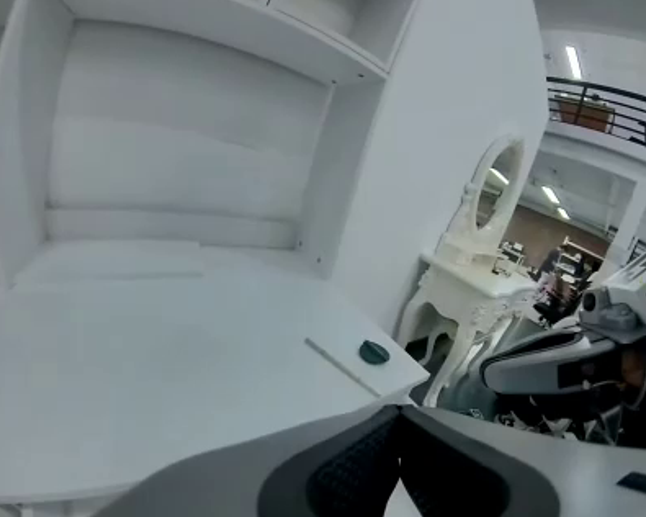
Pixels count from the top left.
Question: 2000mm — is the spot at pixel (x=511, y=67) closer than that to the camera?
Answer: yep

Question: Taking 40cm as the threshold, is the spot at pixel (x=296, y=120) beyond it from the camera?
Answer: yep

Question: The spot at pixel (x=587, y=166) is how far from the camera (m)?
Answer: Looks like 2.528m.

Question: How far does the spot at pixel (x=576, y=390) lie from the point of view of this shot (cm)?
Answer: The camera is 10.2cm from the spot at pixel (x=576, y=390).

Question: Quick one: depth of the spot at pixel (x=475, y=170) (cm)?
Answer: Close to 115.1cm.

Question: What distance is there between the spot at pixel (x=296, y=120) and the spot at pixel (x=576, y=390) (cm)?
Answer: approx 79.8cm

